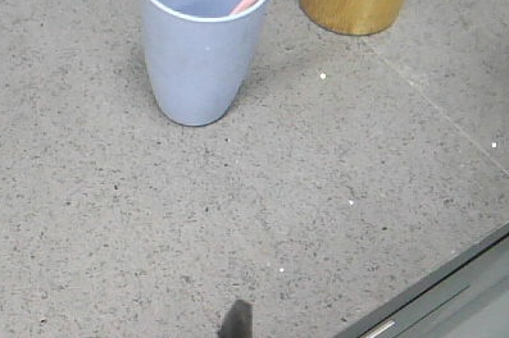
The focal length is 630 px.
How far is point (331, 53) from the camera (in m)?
0.485
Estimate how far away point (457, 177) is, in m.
0.430
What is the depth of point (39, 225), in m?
0.400
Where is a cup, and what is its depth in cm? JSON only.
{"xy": [200, 46], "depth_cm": 36.2}
